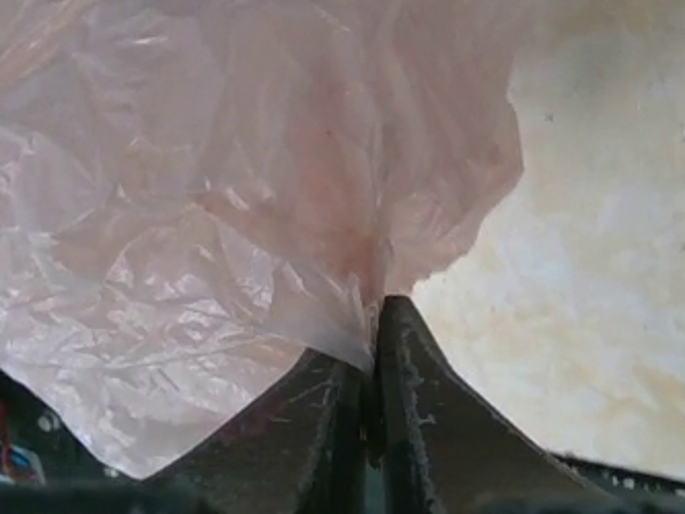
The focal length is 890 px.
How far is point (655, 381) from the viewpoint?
1.198 ft

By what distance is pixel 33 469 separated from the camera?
2.079ft

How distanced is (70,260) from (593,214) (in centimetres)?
24.6

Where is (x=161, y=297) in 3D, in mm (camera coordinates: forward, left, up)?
(152, 30, -6)

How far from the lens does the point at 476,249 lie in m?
0.387

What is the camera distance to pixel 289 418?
0.307 ft

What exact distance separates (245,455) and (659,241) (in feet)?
0.952

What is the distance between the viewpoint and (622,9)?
31.3 cm

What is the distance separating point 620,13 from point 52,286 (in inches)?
9.40

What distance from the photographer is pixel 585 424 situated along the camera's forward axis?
0.392 metres

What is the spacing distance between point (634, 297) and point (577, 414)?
0.066 m

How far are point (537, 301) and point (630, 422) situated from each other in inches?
2.55

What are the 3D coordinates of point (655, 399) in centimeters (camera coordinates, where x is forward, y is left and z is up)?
(36.9, -13.1, -5.9)

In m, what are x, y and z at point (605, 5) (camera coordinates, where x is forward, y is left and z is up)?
(0.316, -0.097, 0.093)

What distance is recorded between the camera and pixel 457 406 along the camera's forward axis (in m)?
0.095

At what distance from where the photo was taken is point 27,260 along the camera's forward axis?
15.6 cm

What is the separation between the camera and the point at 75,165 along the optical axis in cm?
15.1
